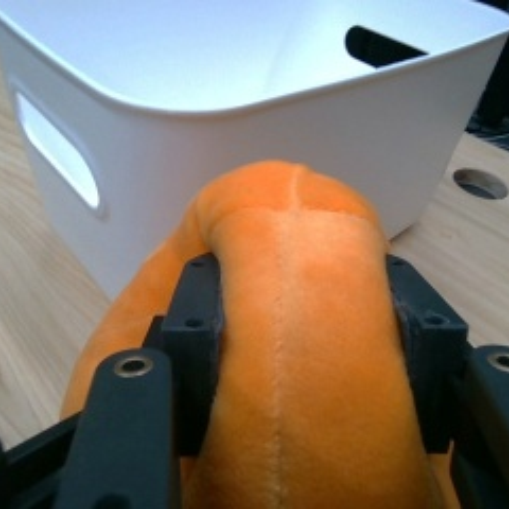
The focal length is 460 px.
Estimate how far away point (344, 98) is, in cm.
17.2
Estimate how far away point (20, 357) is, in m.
0.24
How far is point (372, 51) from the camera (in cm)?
34.6
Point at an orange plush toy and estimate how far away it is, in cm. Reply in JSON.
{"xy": [314, 440], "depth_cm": 6.8}
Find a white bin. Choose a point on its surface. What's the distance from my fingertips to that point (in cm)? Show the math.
Where the fingertips would meet: pixel (292, 281), depth ≈ 11.2 cm
White bin: pixel (170, 90), depth ≈ 33.0 cm
Forward = object depth − fingertip depth = 33.0 − 11.2 = 21.8 cm
Right of the fingertips ≈ -7.0 cm
Down from the fingertips ≈ -12.4 cm
Straight-line distance = √(forward² + right² + down²) = √(21.8² + (-7.0)² + (-12.4)²) = 26.0 cm
